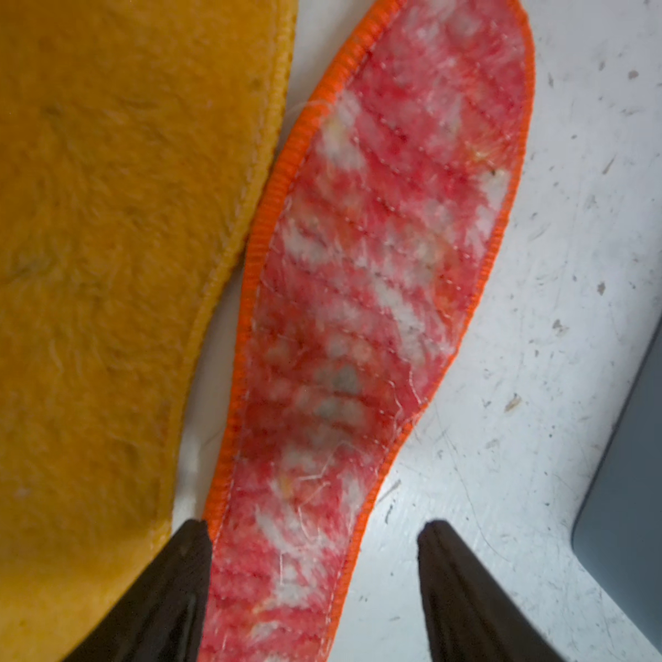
> In the picture, is moving to the yellow insole located at (x=47, y=258) from the centre a move towards or away from the left edge?
towards
> If this photo were mirrored left-to-right, would the yellow insole located at (x=47, y=258) appear on the left or right of the loose red insole located at (x=374, y=287)?
right
